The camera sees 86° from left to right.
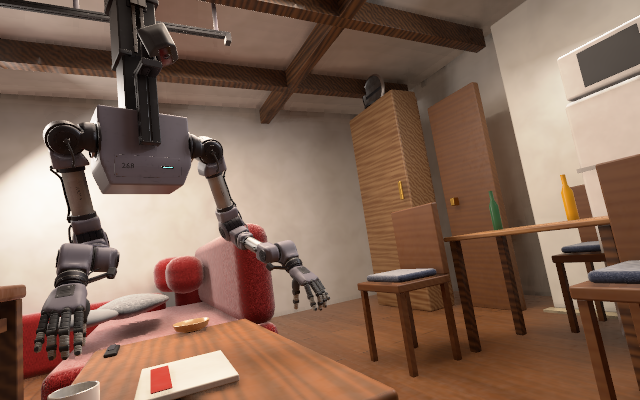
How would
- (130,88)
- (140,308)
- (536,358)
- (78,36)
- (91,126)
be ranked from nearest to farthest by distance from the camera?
(91,126) < (130,88) < (536,358) < (140,308) < (78,36)

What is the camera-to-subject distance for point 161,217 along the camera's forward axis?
13.202 ft

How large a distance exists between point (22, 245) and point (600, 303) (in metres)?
4.998

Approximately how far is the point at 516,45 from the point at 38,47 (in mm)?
4078

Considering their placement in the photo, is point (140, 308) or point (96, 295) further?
point (96, 295)

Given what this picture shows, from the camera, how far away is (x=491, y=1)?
10.586ft

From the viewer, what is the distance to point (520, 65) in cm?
302.4

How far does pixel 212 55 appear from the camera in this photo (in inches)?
135.78

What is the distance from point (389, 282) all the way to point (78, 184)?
1.665m

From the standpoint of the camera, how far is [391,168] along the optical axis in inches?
149.76

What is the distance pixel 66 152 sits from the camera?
1023 millimetres

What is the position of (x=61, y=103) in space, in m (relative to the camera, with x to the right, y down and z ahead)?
(-2.839, -1.060, 3.804)

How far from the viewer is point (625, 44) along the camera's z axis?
192.1 cm

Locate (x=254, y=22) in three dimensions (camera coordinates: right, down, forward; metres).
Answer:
(-0.578, -1.565, 3.055)

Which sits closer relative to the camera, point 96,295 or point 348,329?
point 348,329

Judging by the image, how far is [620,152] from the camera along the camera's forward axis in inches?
77.46

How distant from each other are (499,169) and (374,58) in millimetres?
1853

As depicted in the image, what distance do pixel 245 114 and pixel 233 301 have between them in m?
3.164

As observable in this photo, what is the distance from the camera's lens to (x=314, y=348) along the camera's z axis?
2725 mm

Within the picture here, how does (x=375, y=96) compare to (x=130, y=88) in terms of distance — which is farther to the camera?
(x=375, y=96)

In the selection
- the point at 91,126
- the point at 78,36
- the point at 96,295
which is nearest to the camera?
the point at 91,126

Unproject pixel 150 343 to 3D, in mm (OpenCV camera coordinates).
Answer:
(-782, 662, 1599)

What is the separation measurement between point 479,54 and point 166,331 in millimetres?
4082
